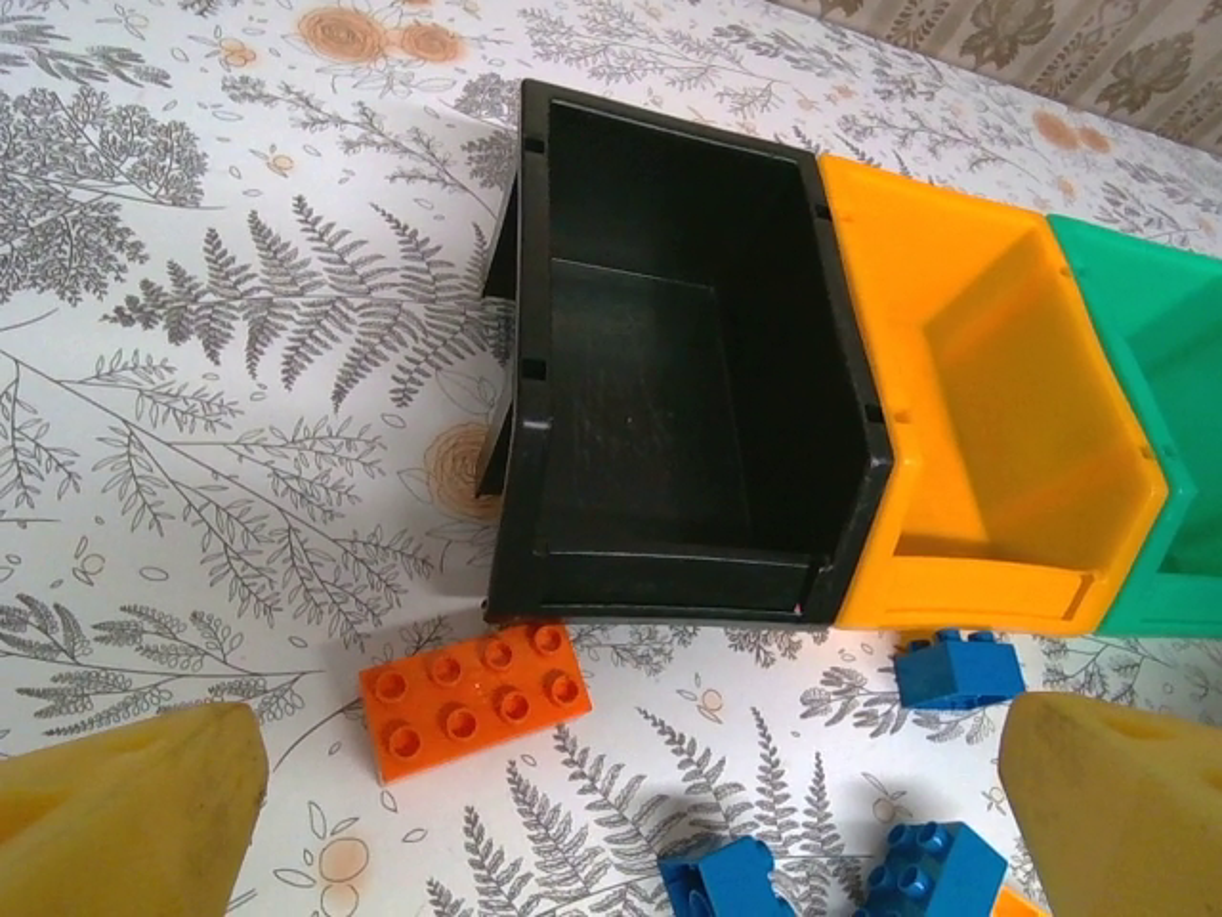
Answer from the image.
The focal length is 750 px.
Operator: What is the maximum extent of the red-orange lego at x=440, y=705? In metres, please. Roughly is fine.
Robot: ~0.06 metres
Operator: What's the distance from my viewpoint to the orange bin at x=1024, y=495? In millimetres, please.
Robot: ~320 millimetres
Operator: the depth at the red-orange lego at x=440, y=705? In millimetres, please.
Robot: ~214 millimetres
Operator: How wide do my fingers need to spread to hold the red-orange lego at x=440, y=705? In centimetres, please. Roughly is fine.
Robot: ~3 centimetres
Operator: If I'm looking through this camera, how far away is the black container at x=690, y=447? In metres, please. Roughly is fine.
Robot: ~0.31 metres
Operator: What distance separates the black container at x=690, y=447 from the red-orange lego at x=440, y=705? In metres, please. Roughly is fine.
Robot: ~0.14 metres
